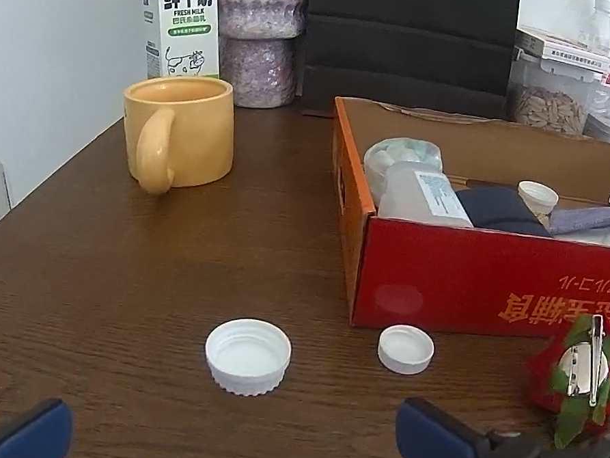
Input: Horizontally speaking, is the small white cap at pixel <405, 348> between the yellow mug and the right edge of the image?
Output: yes
Input: Suppose a coordinate system puts the small white cap at pixel <405, 348> at a higher x than the large white cap at pixel <248, 356>. Toward which image side, left or right, does x increase?
Output: right
Input: To centre the yellow mug in the next shot, should the wrist yaw left or right?
Output: left
Input: Which side should I shove the red flower clip from, right or left, so it slides out of the frame across the more distant side edge?
Output: right
Input: Suppose scene points in front of the lens get negative z values. Which object's z is the maximum of the two, the yellow mug or the small white cap at pixel <405, 348>?
Output: the small white cap
Input: If the arm drove the camera straight at either of the yellow mug or the small white cap at pixel <405, 348> at the same speed, which would leave less time to stop before impact?
Output: the small white cap
